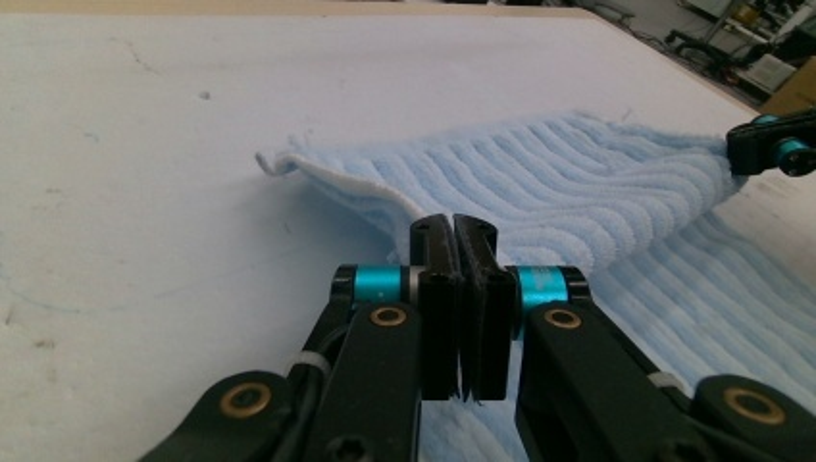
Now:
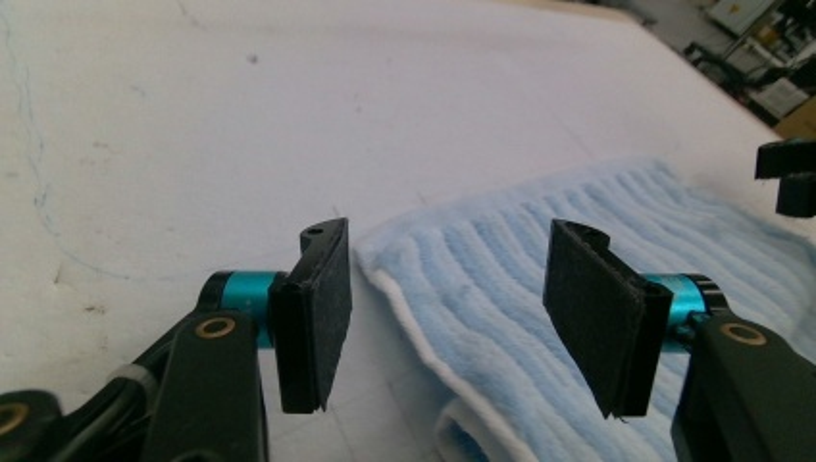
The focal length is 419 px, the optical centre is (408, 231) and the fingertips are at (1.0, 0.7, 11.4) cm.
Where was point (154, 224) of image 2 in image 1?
[106, 258]
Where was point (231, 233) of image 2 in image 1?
[183, 260]
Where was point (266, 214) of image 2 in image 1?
[218, 238]
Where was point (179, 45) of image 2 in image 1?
[132, 91]
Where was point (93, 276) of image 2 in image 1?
[43, 313]
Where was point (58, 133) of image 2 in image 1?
[11, 184]
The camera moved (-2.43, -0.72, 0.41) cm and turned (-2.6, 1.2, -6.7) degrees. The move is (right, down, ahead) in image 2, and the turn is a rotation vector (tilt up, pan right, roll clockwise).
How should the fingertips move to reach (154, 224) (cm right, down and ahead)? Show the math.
Same point in image 1: (106, 258)
Lens distortion: small
With the camera's turn undone = (106, 258) rotated by (2.6, -1.2, 6.7) degrees = (92, 203)
Disparity in x = 92 - 154 = -62 px
Pixels from centre = 92 - 408 = -316 px
Depth = (focal length * move right - pixels from centre * move ahead) / disparity = (419 * (-2.43) - (-316) * 0.41) / (-62) = (-1018.17 - (-129.56)) / (-62) = -888.61 / (-62) = 14.3 cm
Right of the camera = (x - centre x) * depth / focal length = (154 - 408) * 14.3 / 419 = -8.7 cm
Down from the camera = (y - centre y) * depth / focal length = (224 - 231) * 14.3 / 419 = -0.2 cm
Offset = (right, down, depth) - fingertips = (-8.7, -0.2, 14.3) - (1.0, 0.7, 11.4) = (-9.7, -0.9, 2.9) cm
Between the fingers? no
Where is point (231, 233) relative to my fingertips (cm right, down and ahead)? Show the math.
Same point in image 1: (183, 260)
Lens distortion: small
With the camera's turn undone = (183, 260) rotated by (2.6, -1.2, 6.7) degrees = (171, 214)
Disparity in x = 171 - 231 = -60 px
Pixels from centre = 171 - 408 = -237 px
Depth = (focal length * move right - pixels from centre * move ahead) / disparity = (419 * (-2.43) - (-237) * 0.41) / (-60) = (-1018.17 - (-97.17)) / (-60) = -921 / (-60) = 15.3 cm
Right of the camera = (x - centre x) * depth / focal length = (231 - 408) * 15.3 / 419 = -6.5 cm
Down from the camera = (y - centre y) * depth / focal length = (233 - 231) * 15.3 / 419 = 0.1 cm
Offset = (right, down, depth) - fingertips = (-6.5, 0.1, 15.3) - (1.0, 0.7, 11.4) = (-7.5, -0.6, 3.9) cm
Between the fingers? no
